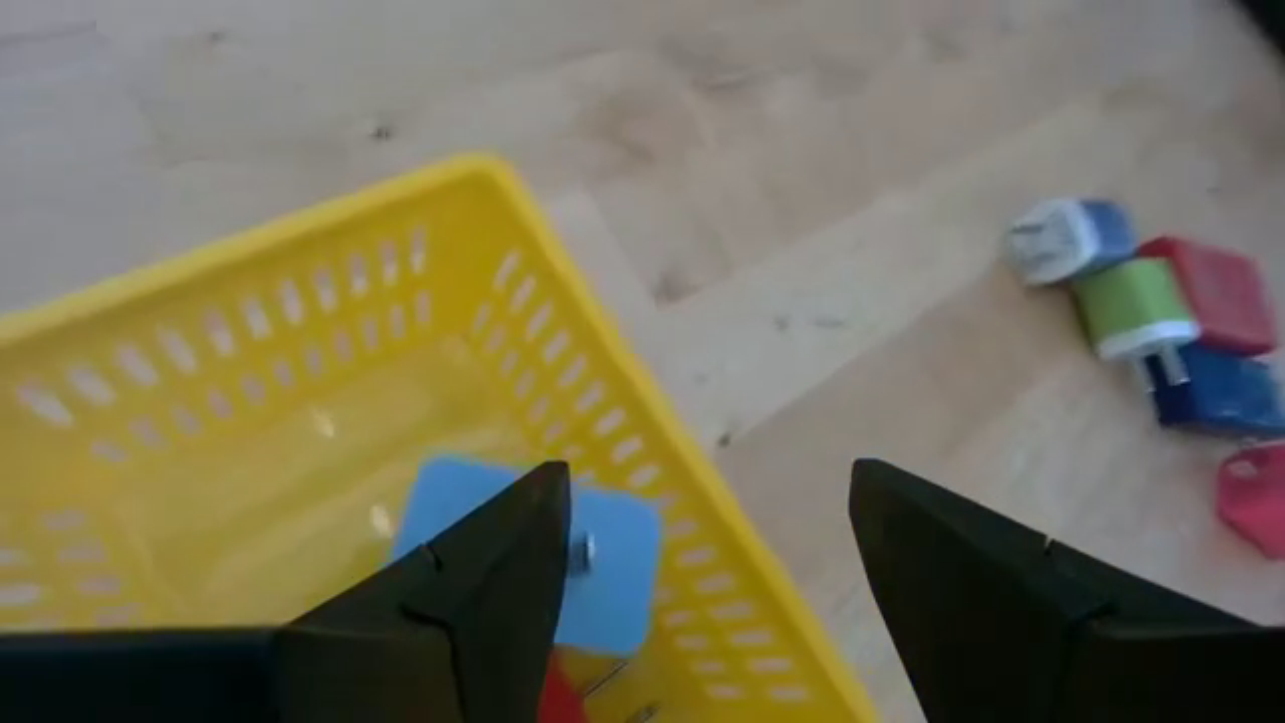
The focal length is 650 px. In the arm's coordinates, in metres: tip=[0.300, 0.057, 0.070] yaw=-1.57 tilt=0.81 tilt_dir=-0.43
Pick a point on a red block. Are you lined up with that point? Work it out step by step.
Red block: at (1219, 280)
Spot straight below the gripper: (651, 503)
Error right in the image: about 0.270 m
Error up in the image: about 0.114 m
Image right, in the arm's axes = (cos(yaw), sin(yaw)) = (cos(-1.57), sin(-1.57)) = (0.001, -1.000)
Image up, in the arm's axes = (-sin(yaw), cos(yaw)) = (1.000, 0.001)
Move = error right * image right + error up * image up = 0.270 * (0.001, -1.000) + 0.114 * (1.000, 0.001) = (0.114, -0.270) m
Target = tip + move = (0.300, 0.057) + (0.114, -0.270) = (0.414, -0.213) m
Distance to move = sqrt(0.114^2 + (-0.270)^2) = 0.293 m
Lined up (within 0.02 m)? 0.293 >= 0.02, so no
